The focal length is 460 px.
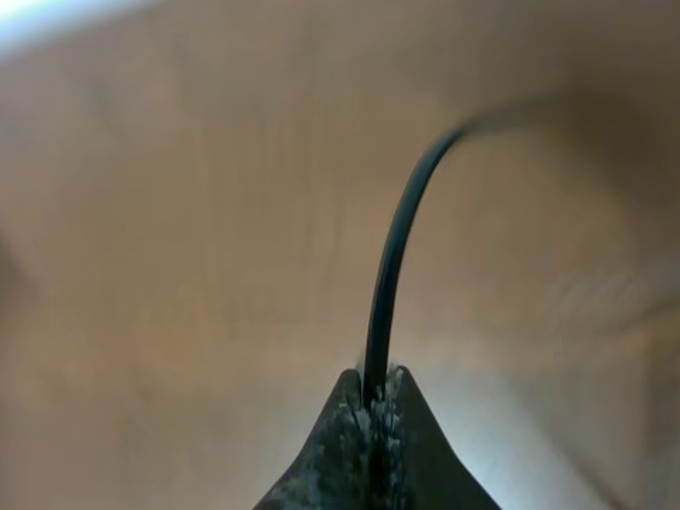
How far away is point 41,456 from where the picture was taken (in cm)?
40.5

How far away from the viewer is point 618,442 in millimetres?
249

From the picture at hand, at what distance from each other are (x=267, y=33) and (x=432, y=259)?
23.1 centimetres

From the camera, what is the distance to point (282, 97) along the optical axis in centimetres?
36.1

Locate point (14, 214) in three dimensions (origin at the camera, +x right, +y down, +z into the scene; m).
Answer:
(-0.312, -0.039, 0.457)

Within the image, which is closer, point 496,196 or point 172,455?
point 496,196

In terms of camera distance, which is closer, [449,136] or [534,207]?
[534,207]

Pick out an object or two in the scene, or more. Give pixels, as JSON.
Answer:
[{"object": "black cable", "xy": [390, 271]}]

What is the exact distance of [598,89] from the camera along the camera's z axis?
0.28 metres

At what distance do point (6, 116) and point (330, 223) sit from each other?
1.251 feet

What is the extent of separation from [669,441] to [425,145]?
0.746ft

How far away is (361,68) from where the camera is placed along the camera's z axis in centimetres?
33.8

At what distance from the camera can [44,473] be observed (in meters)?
0.40

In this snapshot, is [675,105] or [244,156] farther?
[244,156]

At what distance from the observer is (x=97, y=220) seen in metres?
0.42

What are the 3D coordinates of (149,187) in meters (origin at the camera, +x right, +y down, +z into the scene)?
(-0.161, -0.057, 0.399)

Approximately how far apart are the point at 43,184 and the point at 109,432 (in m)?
0.24

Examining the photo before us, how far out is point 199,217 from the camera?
0.38 metres
